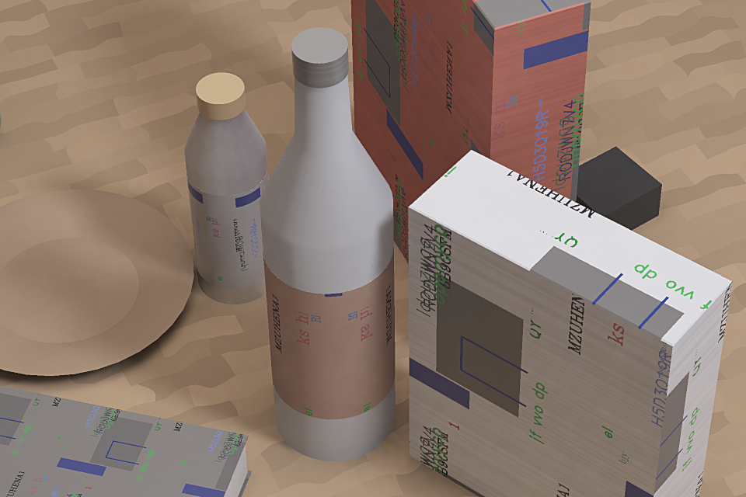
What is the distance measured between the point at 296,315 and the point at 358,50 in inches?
9.49

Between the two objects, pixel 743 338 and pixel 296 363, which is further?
pixel 743 338

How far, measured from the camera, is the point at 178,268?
1403 millimetres

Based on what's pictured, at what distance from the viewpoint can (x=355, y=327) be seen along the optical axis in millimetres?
1219

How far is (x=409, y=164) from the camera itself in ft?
4.436

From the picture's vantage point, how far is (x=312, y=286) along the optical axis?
1.192 m

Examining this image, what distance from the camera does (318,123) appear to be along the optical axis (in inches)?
44.62

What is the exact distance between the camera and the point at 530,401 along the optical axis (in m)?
1.184

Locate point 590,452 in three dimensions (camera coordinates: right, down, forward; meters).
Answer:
(0.122, 0.114, 1.176)

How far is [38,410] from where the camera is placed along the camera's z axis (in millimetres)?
1287

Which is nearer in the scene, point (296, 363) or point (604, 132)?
point (296, 363)

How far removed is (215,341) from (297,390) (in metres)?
0.126

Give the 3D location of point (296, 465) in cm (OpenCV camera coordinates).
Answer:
(-4.7, 13.4, 129.9)

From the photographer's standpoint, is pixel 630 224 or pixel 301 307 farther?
pixel 630 224

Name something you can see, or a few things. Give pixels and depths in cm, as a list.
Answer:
- plate [86, 280]: 140.8 cm

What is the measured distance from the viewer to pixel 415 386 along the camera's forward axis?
1.252 m

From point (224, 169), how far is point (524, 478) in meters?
0.270

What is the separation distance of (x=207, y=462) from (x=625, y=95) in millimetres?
467
